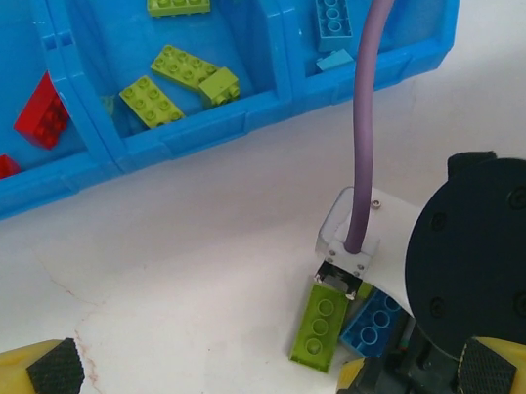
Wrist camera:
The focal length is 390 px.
Going from the lime green brick at [179, 66] to the lime green lego at [142, 96] in camera left/right, up/down and forward/back terms: 2.9cm left, 3.5cm down and 2.2cm back.
The sideways direction that takes the gripper away from the red lego at [42, 120] is right.
